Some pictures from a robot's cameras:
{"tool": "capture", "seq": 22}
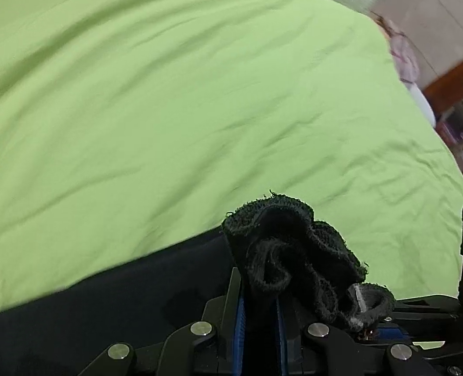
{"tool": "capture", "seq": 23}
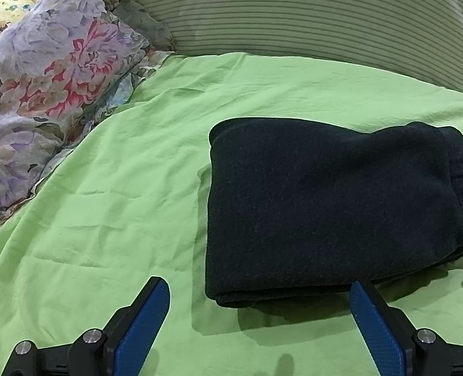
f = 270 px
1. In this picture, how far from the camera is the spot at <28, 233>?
22.9 centimeters.
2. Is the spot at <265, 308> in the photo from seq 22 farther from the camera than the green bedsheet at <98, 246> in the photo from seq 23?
Nope.
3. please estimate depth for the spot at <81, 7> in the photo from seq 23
31.0 centimeters.
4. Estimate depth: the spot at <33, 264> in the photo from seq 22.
13.7 centimeters.
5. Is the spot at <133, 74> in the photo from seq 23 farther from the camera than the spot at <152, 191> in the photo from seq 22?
Yep.
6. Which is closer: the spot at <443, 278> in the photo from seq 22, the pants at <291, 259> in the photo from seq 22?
The pants at <291, 259> in the photo from seq 22.
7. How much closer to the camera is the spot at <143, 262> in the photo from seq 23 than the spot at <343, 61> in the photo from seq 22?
20.1 centimeters.
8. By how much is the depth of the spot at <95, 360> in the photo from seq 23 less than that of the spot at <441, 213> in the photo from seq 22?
34.5 centimeters.
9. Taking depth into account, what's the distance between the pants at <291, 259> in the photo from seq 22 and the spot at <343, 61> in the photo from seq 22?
44.1 centimeters.
